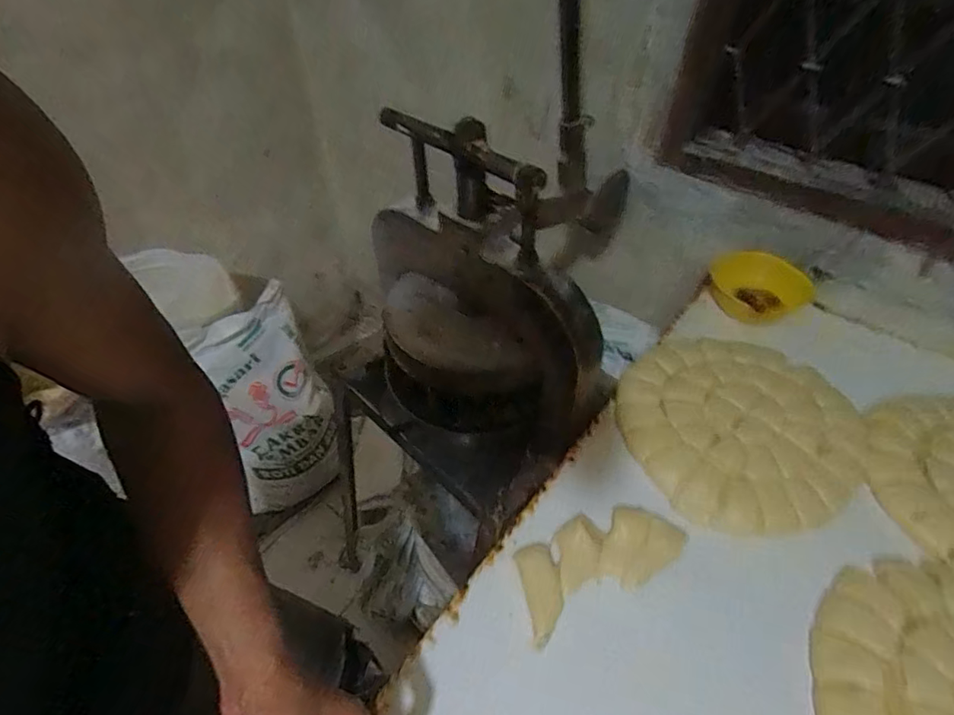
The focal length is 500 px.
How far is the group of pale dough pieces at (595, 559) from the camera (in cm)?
60.2
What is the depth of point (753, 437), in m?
0.714
